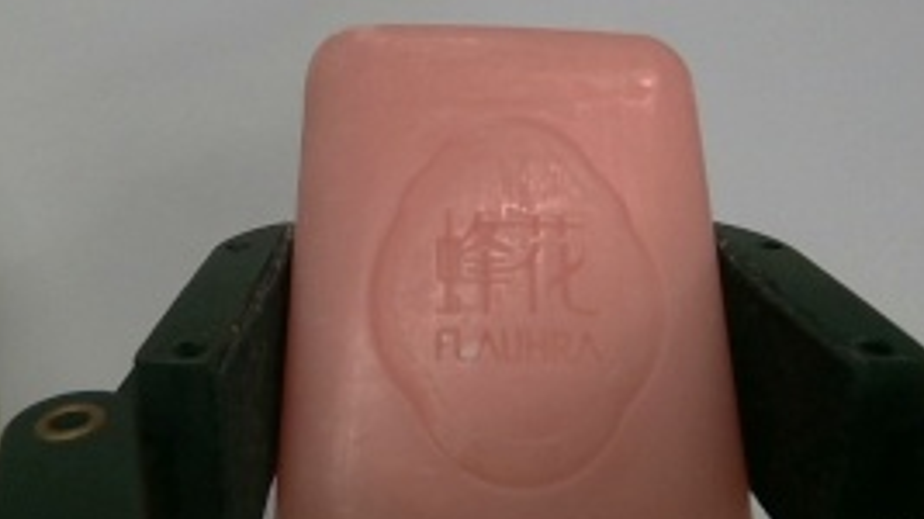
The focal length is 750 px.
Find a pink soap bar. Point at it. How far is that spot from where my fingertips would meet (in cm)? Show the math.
Where the fingertips would meet: pixel (479, 285), depth ~ 11.4 cm
Pink soap bar: pixel (513, 513), depth ~ 7.5 cm
Forward = object depth - fingertip depth = 7.5 - 11.4 = -3.9 cm
Right of the fingertips ~ 0.0 cm
Down from the fingertips ~ 2.0 cm
Distance = sqrt(forward**2 + right**2 + down**2) = sqrt((-3.9)**2 + 0.0**2 + 2.0**2) = 4.4 cm
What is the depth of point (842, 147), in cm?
22.6
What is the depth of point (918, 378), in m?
0.067
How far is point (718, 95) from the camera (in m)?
0.229
